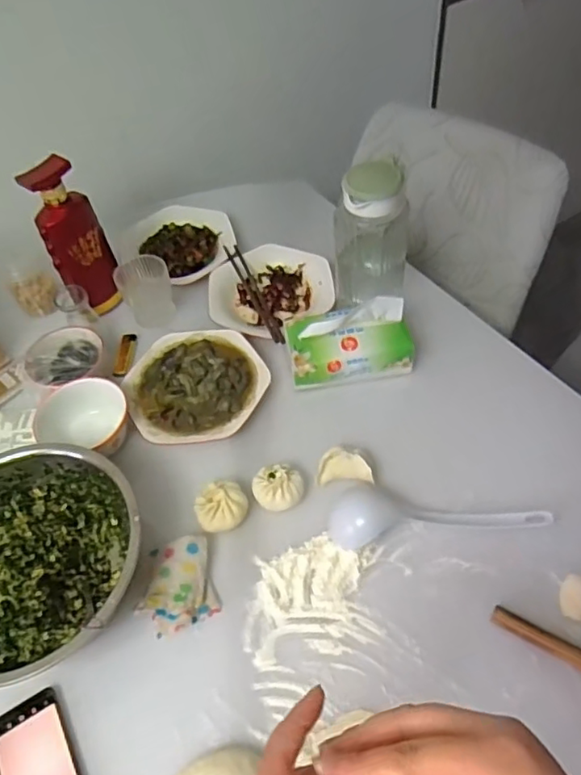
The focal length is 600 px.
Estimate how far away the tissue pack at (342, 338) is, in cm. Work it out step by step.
Endpoints: (290, 357), (410, 333)
Real span ≈ 17.4 cm
Span in pixels = √((410 − 290)² + (357 − 333)²) = 122 px
Distance = focal length × real span ÷ span in pixels = 600 × 17.4 ÷ 122 = 85.6 cm
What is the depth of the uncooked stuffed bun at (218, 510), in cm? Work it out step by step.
Endpoints: (193, 506), (249, 506)
Real span ≈ 6.8 cm
Span in pixels = 249 − 193 = 56 px
Distance = focal length × real span ÷ span in pixels = 600 × 6.8 ÷ 56 = 72.9 cm
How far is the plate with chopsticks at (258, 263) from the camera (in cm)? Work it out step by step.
Endpoints: (208, 291), (335, 291)
Real span ≈ 20.5 cm
Span in pixels = 335 − 208 = 127 px
Distance = focal length × real span ÷ span in pixels = 600 × 20.5 ÷ 127 = 96.9 cm
